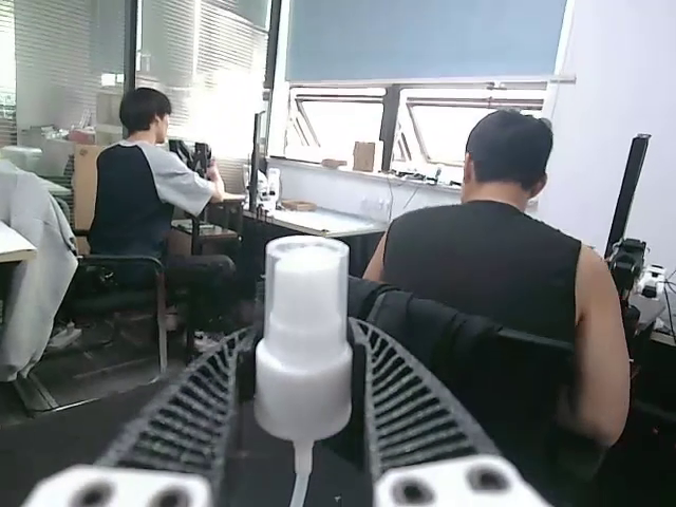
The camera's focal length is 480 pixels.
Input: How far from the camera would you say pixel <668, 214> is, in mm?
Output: 1876 mm
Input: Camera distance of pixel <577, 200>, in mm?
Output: 2107 mm
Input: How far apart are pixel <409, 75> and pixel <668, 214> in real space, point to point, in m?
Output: 1.460 m
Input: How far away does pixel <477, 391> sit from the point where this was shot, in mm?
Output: 725 mm
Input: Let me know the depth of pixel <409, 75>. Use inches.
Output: 105.7 in
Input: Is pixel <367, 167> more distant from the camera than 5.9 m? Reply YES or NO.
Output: NO
